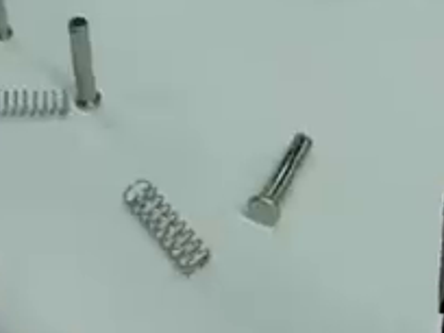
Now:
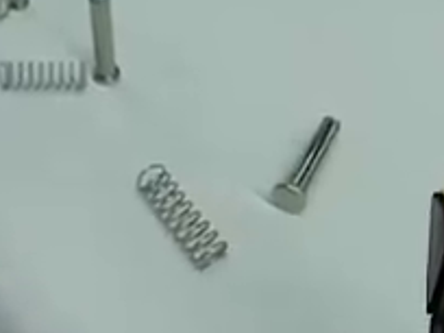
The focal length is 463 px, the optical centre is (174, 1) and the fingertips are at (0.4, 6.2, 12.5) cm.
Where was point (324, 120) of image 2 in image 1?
[297, 136]
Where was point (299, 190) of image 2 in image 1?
[272, 202]
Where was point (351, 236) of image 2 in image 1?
[326, 245]
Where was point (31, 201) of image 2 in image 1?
[19, 219]
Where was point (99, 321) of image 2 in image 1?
[87, 329]
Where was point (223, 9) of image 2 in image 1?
[200, 34]
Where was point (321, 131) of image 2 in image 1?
[293, 147]
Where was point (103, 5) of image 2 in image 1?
[82, 34]
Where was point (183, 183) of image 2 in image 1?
[168, 197]
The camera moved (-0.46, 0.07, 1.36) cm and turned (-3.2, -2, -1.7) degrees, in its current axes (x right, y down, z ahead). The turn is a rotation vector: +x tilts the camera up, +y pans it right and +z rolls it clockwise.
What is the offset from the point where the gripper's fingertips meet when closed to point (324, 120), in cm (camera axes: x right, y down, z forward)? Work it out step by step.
Same point in image 1: (297, 136)
Lens distortion: too large to triangulate
Depth ≈ 22.9 cm
Right of the camera ≈ 7.9 cm
Down from the camera ≈ 6.3 cm
Offset = (right, down, depth) − fingertips = (7.9, 6.3, 22.9) − (0.4, 6.2, 12.5) = (7.5, 0.1, 10.4) cm
Between the fingers? no
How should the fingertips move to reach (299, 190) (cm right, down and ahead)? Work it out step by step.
Same point in image 1: (272, 202)
Lens distortion: too large to triangulate
Depth ≈ 18.9 cm
Right of the camera ≈ 5.6 cm
Down from the camera ≈ 8.5 cm
Offset = (right, down, depth) − fingertips = (5.6, 8.5, 18.9) − (0.4, 6.2, 12.5) = (5.2, 2.3, 6.4) cm
Between the fingers? no
